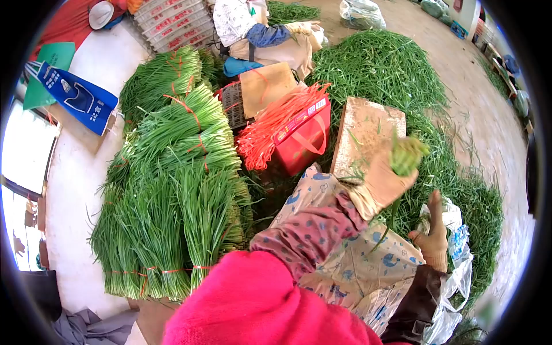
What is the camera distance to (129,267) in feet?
1.509

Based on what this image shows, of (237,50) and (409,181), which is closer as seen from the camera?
(409,181)

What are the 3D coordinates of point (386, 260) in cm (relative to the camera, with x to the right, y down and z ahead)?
(37.4, 28.0, 43.2)

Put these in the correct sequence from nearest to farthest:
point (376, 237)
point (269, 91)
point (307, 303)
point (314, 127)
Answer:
point (307, 303) → point (376, 237) → point (314, 127) → point (269, 91)

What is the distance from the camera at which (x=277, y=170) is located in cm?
106.7

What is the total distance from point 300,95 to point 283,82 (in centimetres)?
28.4

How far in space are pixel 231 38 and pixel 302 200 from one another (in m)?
0.979

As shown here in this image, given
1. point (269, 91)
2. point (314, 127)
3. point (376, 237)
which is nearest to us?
point (376, 237)

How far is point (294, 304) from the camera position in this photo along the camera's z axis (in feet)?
0.627

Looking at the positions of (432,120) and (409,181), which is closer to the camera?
(409,181)

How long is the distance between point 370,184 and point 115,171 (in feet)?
3.555

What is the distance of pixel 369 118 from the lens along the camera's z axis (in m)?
0.701

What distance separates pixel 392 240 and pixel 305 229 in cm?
45.0

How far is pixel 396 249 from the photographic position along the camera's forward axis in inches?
17.79

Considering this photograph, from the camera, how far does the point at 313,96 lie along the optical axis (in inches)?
25.04

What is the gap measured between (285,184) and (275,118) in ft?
1.453

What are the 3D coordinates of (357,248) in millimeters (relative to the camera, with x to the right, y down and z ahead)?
(294, 252, 506)

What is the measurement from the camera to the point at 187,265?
51.4 cm

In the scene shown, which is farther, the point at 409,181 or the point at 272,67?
the point at 272,67

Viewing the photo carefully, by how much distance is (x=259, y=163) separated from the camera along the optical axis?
61.8 cm

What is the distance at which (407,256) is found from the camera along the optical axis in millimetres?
420

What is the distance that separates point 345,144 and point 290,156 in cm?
24.5

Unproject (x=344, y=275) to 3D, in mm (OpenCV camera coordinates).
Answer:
(227, 311, 445)
